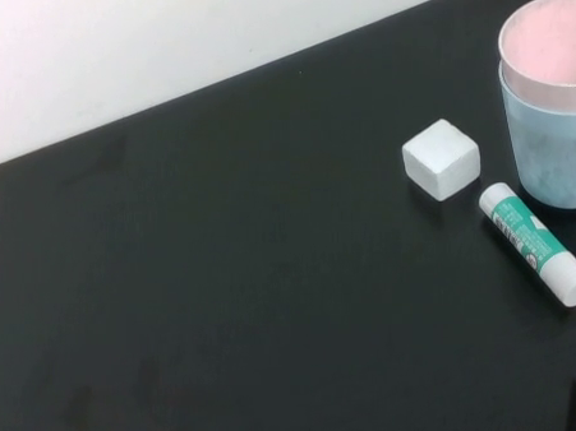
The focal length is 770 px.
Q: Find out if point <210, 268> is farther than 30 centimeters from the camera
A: yes
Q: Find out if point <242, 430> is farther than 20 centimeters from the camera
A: yes
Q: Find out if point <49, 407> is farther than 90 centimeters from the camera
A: no
